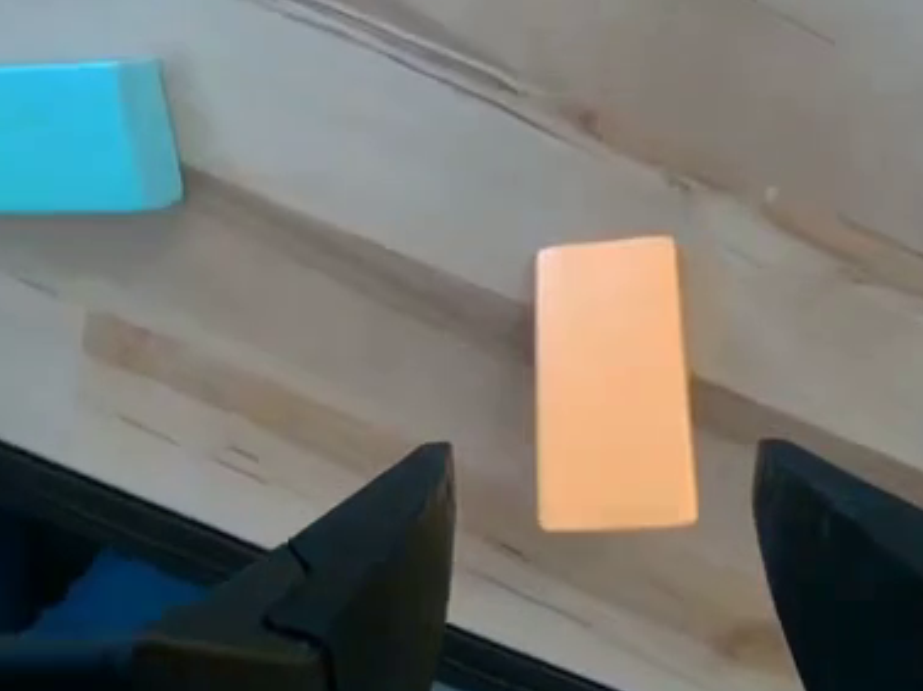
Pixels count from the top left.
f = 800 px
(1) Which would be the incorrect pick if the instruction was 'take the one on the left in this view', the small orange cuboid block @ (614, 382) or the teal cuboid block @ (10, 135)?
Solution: the small orange cuboid block
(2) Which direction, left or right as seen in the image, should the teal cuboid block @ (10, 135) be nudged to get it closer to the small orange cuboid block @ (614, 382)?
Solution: right
